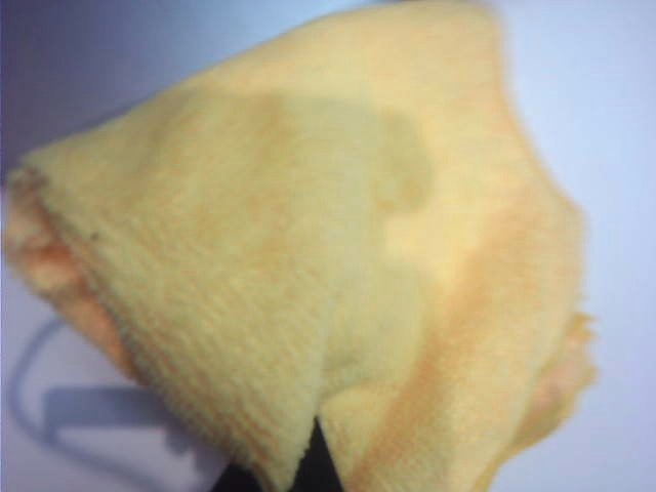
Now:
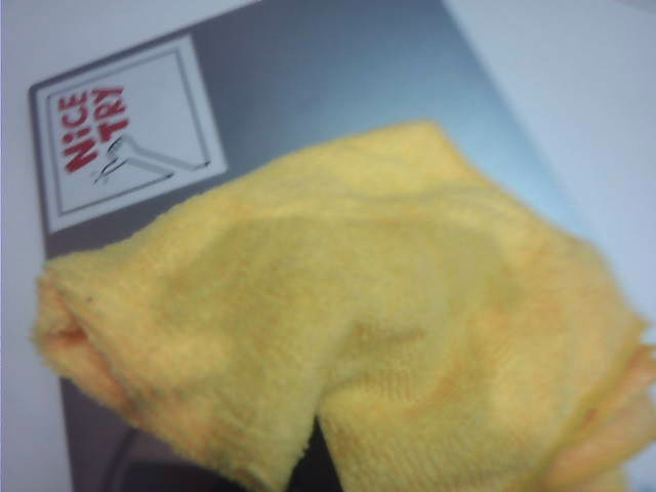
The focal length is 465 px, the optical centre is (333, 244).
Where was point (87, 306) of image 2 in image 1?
moved
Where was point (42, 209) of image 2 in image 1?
out of view
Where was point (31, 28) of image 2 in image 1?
out of view
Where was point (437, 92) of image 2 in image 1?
out of view
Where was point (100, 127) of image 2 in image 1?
out of view
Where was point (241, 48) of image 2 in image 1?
out of view
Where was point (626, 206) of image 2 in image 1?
out of view
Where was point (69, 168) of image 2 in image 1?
out of view
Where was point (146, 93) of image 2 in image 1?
out of view
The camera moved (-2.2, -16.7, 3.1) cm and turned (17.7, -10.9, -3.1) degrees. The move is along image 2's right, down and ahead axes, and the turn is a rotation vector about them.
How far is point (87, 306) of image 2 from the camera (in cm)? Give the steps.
Match in image 1: it moved, so can't triangulate
Estimated depth ~ 10.3 cm
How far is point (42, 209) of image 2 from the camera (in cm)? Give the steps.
Match in image 1: out of view, so can't triangulate
Estimated depth ~ 23.1 cm
